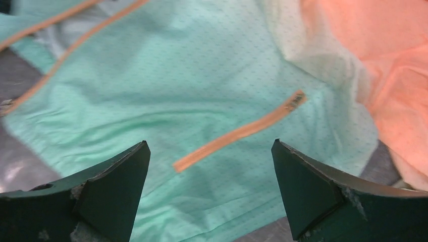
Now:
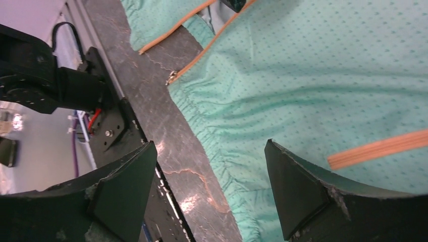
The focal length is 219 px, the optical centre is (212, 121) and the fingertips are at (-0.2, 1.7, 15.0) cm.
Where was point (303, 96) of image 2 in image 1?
[148, 119]
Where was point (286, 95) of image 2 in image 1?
[134, 119]
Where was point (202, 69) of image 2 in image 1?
[46, 98]
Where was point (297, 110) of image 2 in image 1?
[143, 132]
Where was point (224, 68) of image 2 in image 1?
[71, 99]
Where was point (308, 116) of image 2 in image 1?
[152, 136]
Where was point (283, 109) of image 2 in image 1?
[132, 132]
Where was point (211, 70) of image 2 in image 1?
[57, 100]
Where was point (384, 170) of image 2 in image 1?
[208, 165]
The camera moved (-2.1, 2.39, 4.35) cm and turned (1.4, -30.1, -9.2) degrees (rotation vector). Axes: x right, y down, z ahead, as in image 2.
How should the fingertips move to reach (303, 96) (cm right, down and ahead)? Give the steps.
Same point in image 1: (148, 119)
Lens distortion: small
Without the rotation = (148, 119) rotated by (-1.4, 30.1, 9.2) degrees = (266, 124)
Parallax in x = 266 - 303 = -37 px
Pixels from centre = 266 - 212 = 54 px
Depth = (focal length * move right - pixels from centre * move ahead) / parallax = (219 * (-2.1) - 54 * 4.35) / (-37) = (-459.9 - 234.9) / (-37) = -694.8 / (-37) = 18.8 cm
Right of the camera = (x - centre x) * depth / focal length = (303 - 212) * 18.8 / 219 = 7.8 cm
Down from the camera = (y - centre y) * depth / focal length = (96 - 121) * 18.8 / 219 = -2.1 cm
From the fingertips = (right, down, depth) - fingertips = (7.8, -2.1, 18.8) - (-0.2, 1.7, 15.0) = (8.0, -3.8, 3.8) cm
Between the fingers? no
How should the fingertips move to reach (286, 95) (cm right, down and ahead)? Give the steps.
Same point in image 1: (134, 119)
Lens distortion: small
Without the rotation = (134, 119) rotated by (-1.4, 30.1, 9.2) degrees = (253, 122)
Parallax in x = 253 - 286 = -33 px
Pixels from centre = 253 - 212 = 41 px
Depth = (focal length * move right - pixels from centre * move ahead) / parallax = (219 * (-2.1) - 41 * 4.35) / (-33) = (-459.9 - 178.35) / (-33) = -638.25 / (-33) = 19.3 cm
Right of the camera = (x - centre x) * depth / focal length = (286 - 212) * 19.3 / 219 = 6.5 cm
Down from the camera = (y - centre y) * depth / focal length = (95 - 121) * 19.3 / 219 = -2.3 cm
From the fingertips = (right, down, depth) - fingertips = (6.5, -2.3, 19.3) - (-0.2, 1.7, 15.0) = (6.7, -4.0, 4.3) cm
Between the fingers? no
